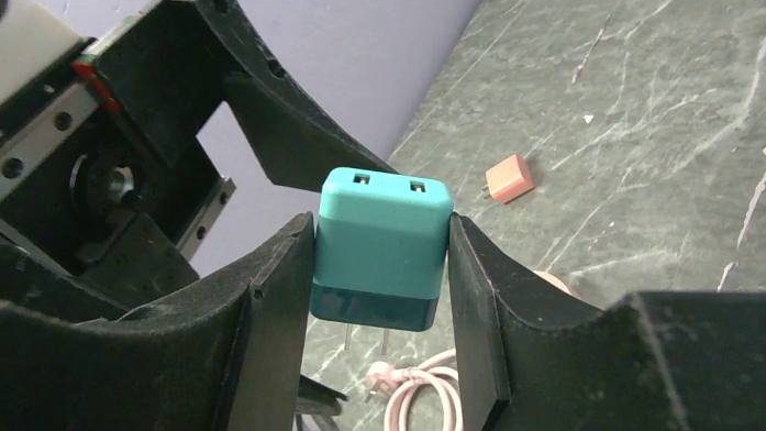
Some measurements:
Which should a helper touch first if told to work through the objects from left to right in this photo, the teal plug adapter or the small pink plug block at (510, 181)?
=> the teal plug adapter
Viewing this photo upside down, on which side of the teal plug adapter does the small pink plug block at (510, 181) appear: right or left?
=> left
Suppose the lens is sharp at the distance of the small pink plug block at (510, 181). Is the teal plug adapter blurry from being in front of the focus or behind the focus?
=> in front of the focus
